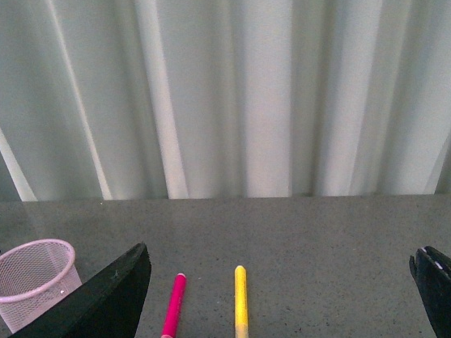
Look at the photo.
> Relative to where the hand is now, is the pink pen near (168, 336) left or right?
Left.
> Along the gripper's axis, how far is the pink pen near (168, 336) ahead of the jaws?
15.3 cm.
